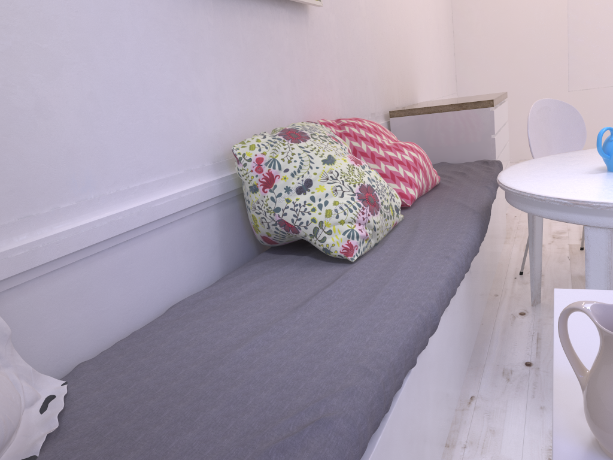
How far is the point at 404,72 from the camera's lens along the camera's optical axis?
4.05m

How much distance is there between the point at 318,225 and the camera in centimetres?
166

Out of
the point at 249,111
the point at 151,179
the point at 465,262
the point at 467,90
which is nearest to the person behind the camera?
the point at 151,179

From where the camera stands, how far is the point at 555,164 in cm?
204

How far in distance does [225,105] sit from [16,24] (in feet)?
2.59

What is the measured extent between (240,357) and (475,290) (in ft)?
4.11

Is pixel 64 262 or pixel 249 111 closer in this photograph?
pixel 64 262

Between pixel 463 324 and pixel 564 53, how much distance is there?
488 centimetres

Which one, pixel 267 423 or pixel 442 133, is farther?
pixel 442 133

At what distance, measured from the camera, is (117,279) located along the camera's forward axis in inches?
54.7

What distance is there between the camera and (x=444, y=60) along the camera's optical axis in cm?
548

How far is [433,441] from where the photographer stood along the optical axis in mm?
1370

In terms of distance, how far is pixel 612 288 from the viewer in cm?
150

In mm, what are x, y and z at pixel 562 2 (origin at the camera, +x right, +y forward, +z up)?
(2639, 5475, 2349)

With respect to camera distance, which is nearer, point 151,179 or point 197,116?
point 151,179

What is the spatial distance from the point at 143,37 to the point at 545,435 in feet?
5.20

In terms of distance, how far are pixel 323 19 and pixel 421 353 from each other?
193 cm

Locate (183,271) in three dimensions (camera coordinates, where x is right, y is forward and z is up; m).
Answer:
(-0.38, 1.63, -0.13)

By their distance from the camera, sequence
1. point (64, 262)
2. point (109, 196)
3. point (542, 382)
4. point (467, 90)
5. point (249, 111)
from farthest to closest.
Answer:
1. point (467, 90)
2. point (249, 111)
3. point (542, 382)
4. point (109, 196)
5. point (64, 262)

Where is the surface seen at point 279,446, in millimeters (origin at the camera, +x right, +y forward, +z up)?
(-41, 815, -332)

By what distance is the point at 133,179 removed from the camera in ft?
4.74

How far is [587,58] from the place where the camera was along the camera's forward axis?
5.63 meters

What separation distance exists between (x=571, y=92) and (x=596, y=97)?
250mm
